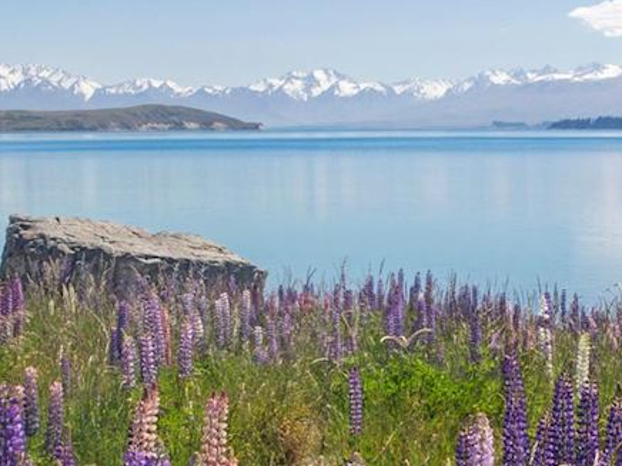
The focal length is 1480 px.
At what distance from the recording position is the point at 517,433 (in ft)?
17.0

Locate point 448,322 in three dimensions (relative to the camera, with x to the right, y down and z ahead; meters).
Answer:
(1.24, 0.80, 13.12)

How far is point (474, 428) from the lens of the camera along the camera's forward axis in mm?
4531

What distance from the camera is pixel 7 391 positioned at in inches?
248

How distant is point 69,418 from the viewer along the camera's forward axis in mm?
7776

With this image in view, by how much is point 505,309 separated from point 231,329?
2976 mm

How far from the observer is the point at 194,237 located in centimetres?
1984

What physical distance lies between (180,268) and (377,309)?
363 centimetres

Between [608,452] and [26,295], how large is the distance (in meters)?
9.63

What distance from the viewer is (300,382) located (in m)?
9.61

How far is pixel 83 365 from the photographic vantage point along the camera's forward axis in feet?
31.1

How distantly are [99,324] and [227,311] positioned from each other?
40.2 inches

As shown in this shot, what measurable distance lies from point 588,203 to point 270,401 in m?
49.1

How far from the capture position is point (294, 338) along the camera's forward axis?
36.5 ft

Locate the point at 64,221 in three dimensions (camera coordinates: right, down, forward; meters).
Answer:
(-3.04, -0.13, 19.41)

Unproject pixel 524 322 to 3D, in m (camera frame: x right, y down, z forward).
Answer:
(1.81, 0.76, 12.39)

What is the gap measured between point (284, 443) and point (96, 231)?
10.9 m

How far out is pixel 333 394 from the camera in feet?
29.5
